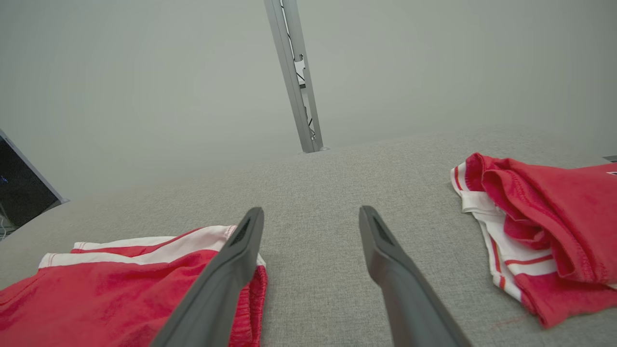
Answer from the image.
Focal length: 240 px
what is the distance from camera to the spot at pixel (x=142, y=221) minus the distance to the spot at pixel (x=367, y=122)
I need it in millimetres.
roughly -342 mm
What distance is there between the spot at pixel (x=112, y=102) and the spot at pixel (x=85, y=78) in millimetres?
roughly 89 mm
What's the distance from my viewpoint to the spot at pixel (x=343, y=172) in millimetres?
roughly 344 mm
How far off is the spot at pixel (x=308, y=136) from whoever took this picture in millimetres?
roughly 724 mm
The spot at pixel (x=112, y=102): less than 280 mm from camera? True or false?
false
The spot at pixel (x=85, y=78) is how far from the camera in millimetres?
roughly 642 mm
